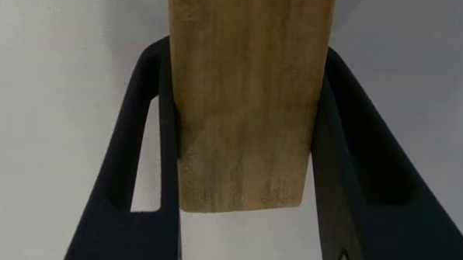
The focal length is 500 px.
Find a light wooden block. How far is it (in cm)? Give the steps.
Location: (245, 100)
Opposite edges: (171, 67), (325, 60)
Apparent size = sqrt((325 - 171)**2 + (67 - 60)**2) = 154 px
Actual size ~ 2.8 cm
Depth = focal length * actual size / apparent size = 500 * 2.8 / 154 = 9.1 cm
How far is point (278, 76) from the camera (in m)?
0.094
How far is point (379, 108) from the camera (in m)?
0.134
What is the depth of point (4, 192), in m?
0.165
